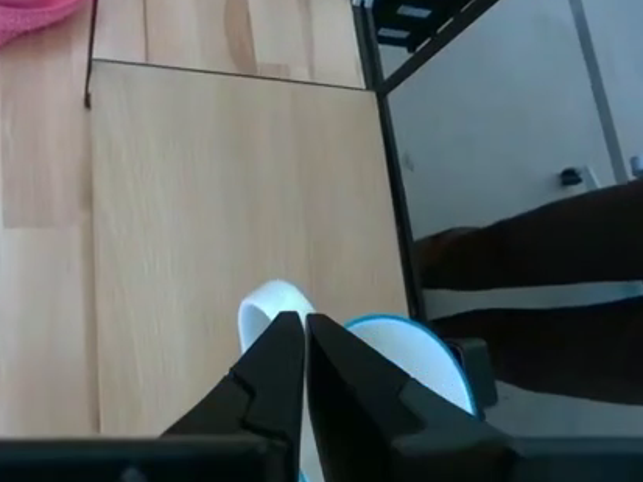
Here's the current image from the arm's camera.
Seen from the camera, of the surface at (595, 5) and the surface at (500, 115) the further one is the surface at (595, 5).
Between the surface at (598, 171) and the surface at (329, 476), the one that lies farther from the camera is the surface at (598, 171).
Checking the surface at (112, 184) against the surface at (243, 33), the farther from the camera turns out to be the surface at (243, 33).
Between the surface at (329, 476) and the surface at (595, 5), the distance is 244.0 centimeters.
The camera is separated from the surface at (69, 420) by 27.2 centimeters.
